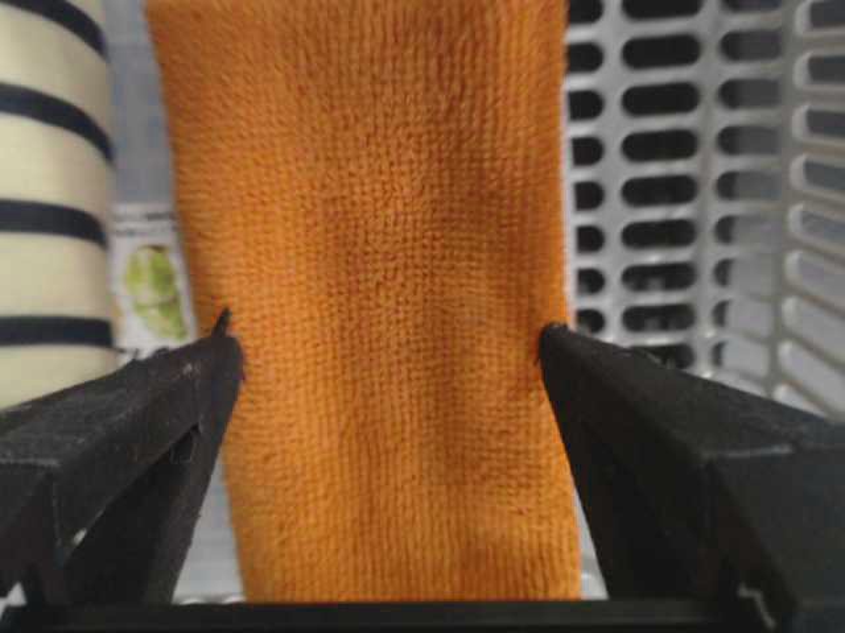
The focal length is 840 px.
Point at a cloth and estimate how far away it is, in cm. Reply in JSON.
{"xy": [383, 290], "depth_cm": 17.1}
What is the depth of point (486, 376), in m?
0.167
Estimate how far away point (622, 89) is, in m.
0.246
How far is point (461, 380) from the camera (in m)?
0.159
